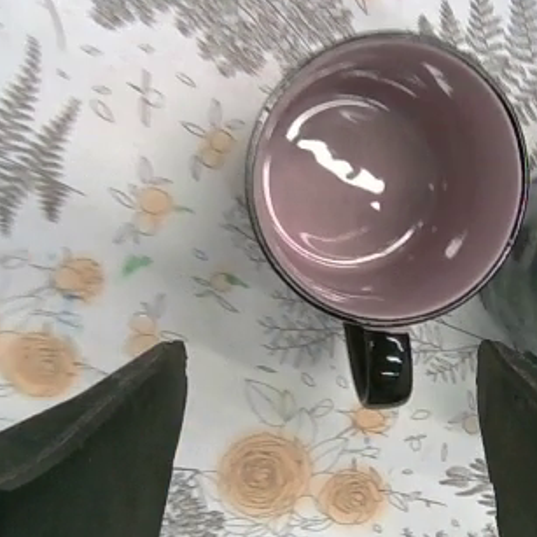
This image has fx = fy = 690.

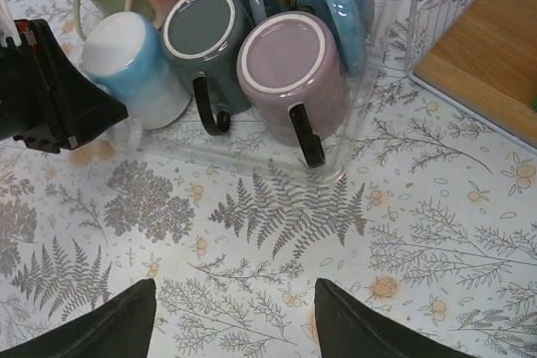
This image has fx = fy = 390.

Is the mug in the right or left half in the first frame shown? right
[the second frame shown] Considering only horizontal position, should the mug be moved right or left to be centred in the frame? right
